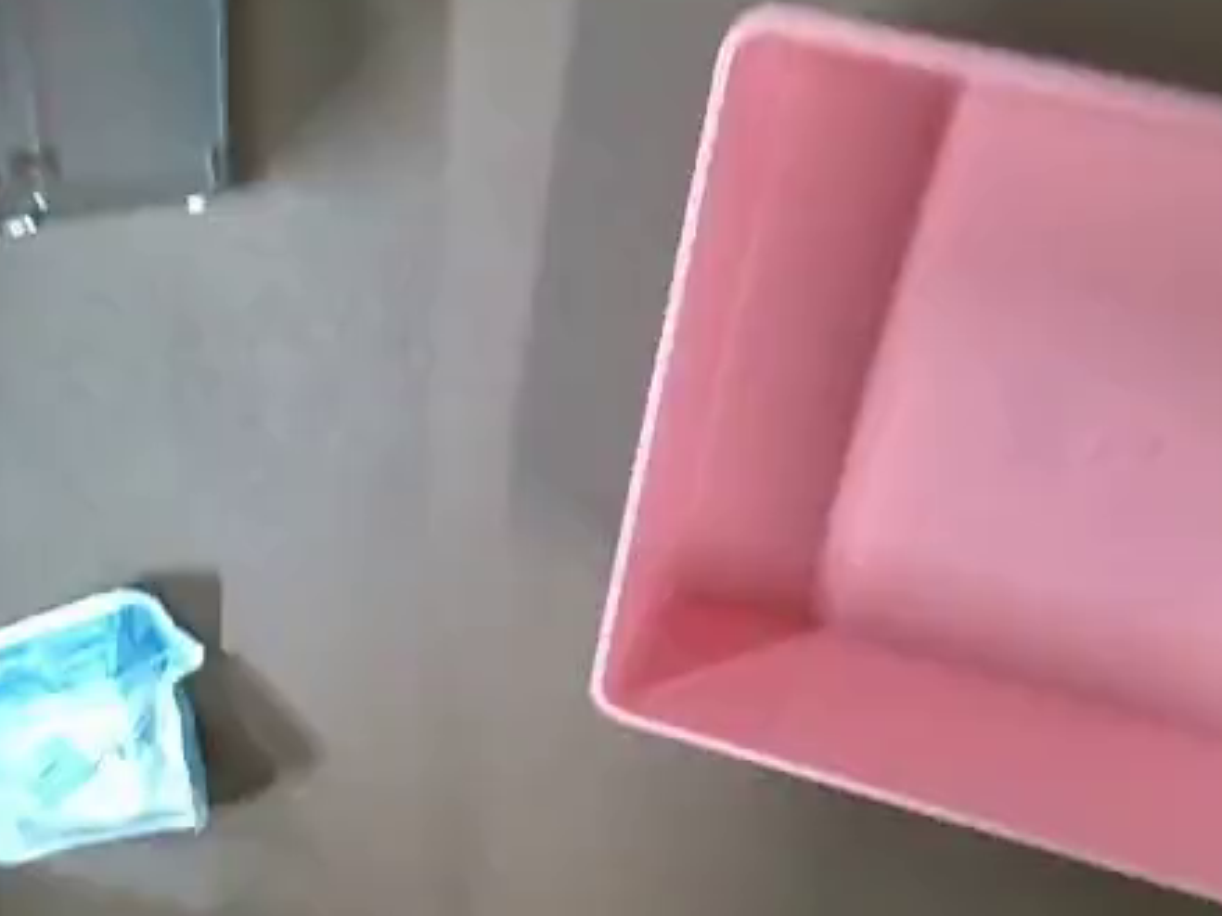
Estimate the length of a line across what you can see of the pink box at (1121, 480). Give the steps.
Actual span ≈ 24.4 cm
Edge pixels: (1043, 845), (1203, 102)
Span in the image = √((1203 − 1043)² + (845 − 102)²) = 760 px
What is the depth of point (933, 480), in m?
0.44
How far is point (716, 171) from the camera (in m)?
0.33
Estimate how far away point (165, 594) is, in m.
0.57
